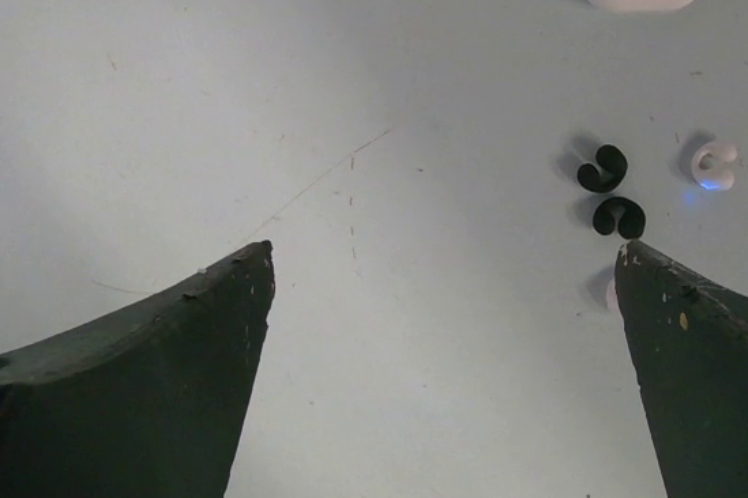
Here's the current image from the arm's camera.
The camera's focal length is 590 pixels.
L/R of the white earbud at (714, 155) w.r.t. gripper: Right.
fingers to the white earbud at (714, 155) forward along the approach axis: 13 centimetres.
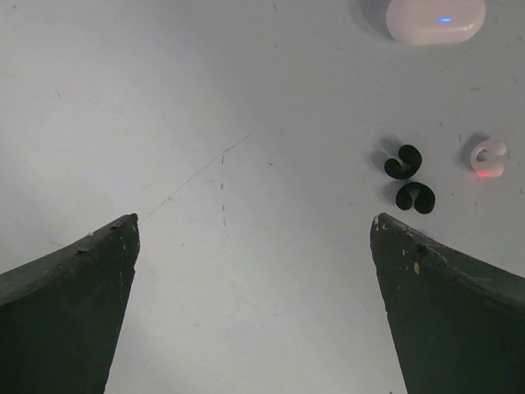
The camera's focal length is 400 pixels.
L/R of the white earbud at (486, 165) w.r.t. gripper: Right.
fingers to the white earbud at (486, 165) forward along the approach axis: 11 centimetres.
